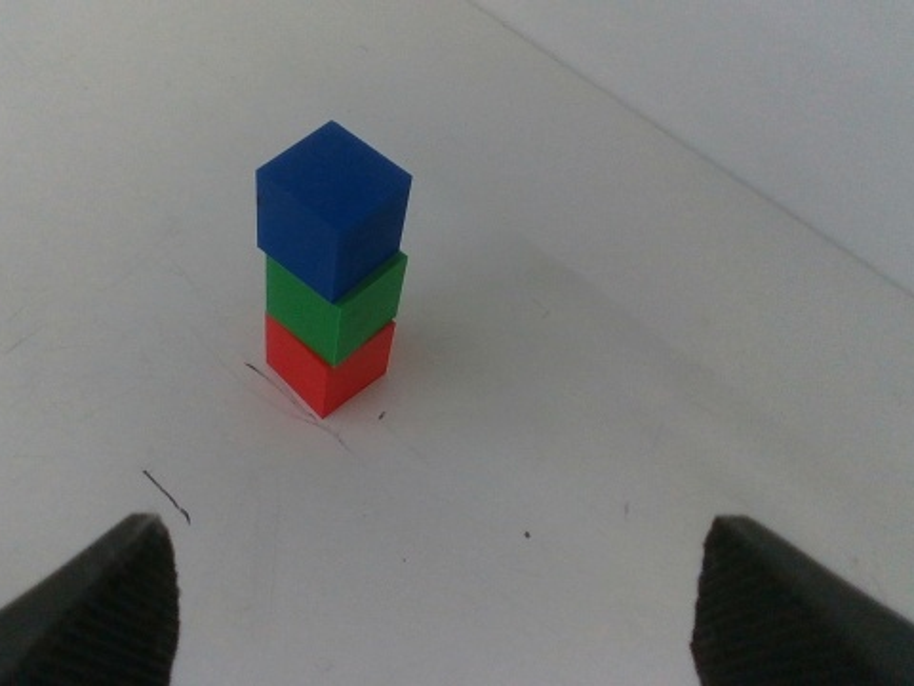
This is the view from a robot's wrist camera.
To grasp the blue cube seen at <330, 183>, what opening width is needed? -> ~7.4 cm
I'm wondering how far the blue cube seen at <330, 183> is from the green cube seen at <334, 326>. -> ~7.4 cm
